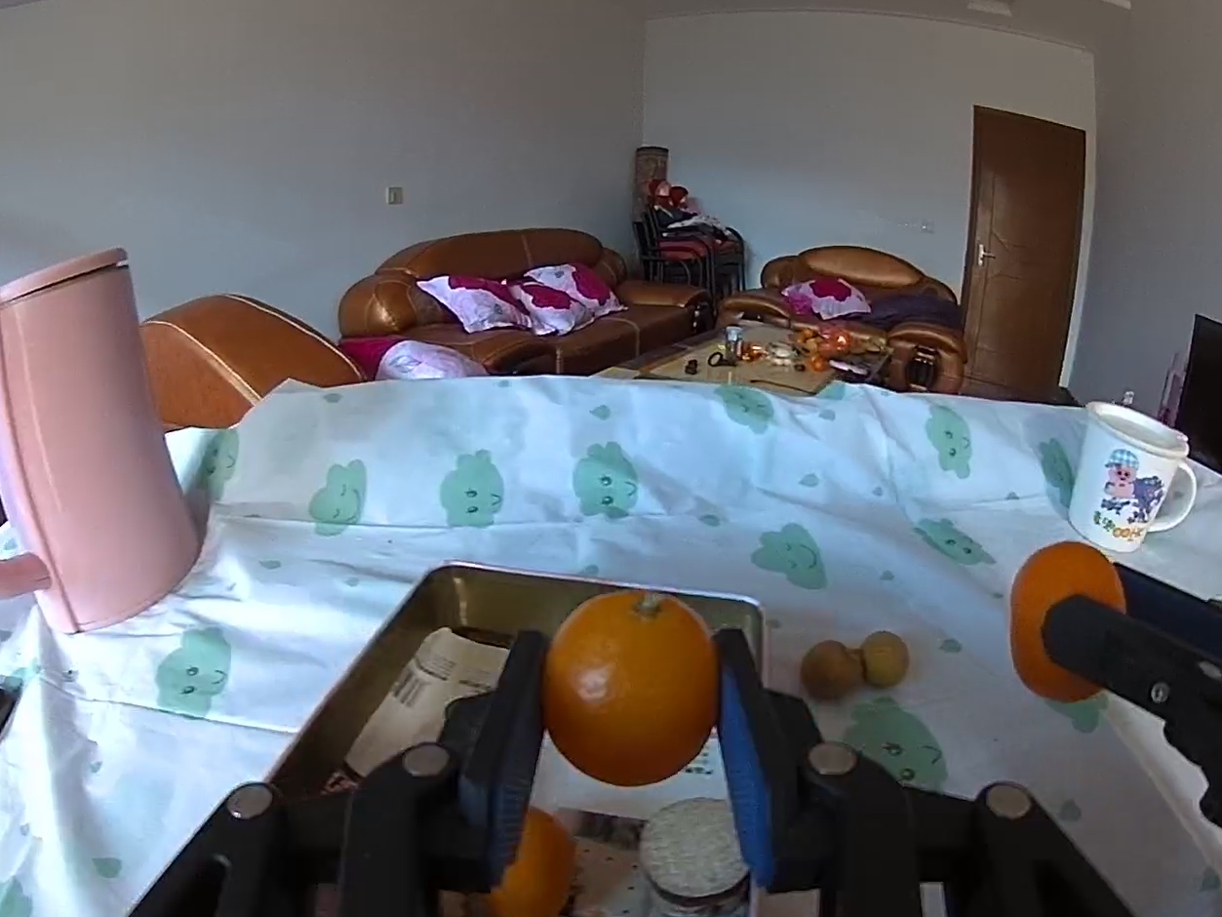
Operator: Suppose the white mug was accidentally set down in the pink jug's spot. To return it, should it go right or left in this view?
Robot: right
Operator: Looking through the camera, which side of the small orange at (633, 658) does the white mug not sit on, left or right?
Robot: left
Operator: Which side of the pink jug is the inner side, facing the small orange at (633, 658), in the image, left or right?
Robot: right
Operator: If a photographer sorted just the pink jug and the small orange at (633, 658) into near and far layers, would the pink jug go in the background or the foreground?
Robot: the background
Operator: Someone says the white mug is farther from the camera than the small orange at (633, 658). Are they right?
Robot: yes
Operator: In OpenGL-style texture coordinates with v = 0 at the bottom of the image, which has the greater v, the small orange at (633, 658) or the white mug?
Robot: the white mug
